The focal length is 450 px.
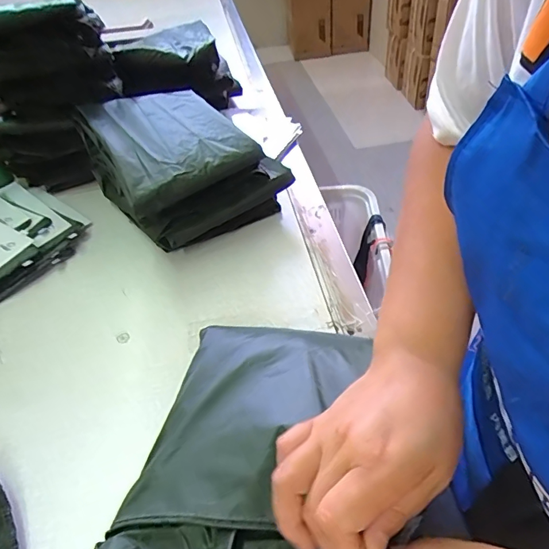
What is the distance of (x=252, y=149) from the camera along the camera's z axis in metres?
0.62

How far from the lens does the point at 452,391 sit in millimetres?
268

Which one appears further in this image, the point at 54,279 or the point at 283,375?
the point at 54,279

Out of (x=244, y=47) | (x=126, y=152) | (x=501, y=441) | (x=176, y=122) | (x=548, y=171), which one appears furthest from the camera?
(x=244, y=47)

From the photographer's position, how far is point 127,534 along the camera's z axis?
309 millimetres

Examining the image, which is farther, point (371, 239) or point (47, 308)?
point (371, 239)

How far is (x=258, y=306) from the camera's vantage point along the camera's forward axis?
558 millimetres

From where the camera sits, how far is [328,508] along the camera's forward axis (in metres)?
0.23

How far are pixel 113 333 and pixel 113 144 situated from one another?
0.857ft

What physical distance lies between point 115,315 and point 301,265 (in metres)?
0.24

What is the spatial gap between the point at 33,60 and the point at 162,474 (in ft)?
1.95

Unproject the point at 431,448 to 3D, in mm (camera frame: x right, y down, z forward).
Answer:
(83, 92, 241)

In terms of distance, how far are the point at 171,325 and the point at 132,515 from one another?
9.68 inches

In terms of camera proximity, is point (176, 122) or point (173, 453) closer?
point (173, 453)

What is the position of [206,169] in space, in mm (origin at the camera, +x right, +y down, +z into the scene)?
(-89, -137, 593)

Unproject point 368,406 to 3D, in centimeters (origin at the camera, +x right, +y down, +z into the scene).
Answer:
(5.4, 7.6, 26.4)

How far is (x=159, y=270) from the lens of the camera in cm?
61.2

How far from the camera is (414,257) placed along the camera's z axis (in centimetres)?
30.9

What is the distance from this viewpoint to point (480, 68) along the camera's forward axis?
10.92 inches

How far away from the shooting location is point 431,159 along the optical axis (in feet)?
1.09

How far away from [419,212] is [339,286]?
0.25 m

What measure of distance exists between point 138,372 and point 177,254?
0.19 metres

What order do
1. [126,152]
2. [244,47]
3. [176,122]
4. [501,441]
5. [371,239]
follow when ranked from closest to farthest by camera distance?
[501,441] → [126,152] → [176,122] → [371,239] → [244,47]
